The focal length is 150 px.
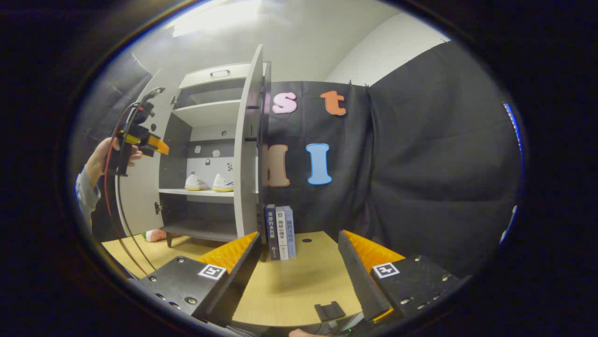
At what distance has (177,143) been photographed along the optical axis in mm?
635

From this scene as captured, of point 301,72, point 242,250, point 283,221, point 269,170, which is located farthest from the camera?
point 301,72

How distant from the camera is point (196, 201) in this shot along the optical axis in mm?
757

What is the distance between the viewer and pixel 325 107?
1082 mm

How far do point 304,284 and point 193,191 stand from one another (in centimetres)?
60.6

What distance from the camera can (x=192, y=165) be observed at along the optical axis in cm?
77.7

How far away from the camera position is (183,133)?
26.93 inches

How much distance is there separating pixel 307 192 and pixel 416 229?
79.3 centimetres

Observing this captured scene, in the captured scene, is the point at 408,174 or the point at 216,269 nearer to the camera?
the point at 216,269

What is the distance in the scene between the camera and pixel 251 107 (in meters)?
0.34

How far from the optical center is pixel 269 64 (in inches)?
24.52

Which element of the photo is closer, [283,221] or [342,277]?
[342,277]

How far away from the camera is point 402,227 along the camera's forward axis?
2.406 feet

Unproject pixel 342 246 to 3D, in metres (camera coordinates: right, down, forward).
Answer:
(0.044, 0.086, 0.132)

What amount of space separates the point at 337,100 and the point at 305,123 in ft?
1.23

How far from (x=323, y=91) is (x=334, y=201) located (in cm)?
101.9

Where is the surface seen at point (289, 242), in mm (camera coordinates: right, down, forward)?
(-49, 375, 630)

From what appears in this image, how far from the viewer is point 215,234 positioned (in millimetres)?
567

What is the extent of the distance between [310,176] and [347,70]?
179.9 cm

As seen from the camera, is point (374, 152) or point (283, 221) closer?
point (283, 221)

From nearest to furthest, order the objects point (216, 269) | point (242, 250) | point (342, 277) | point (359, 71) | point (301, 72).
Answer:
point (216, 269), point (242, 250), point (342, 277), point (359, 71), point (301, 72)

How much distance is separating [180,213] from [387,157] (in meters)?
1.41

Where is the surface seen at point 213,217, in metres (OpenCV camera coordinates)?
(-0.541, 0.322, 0.788)
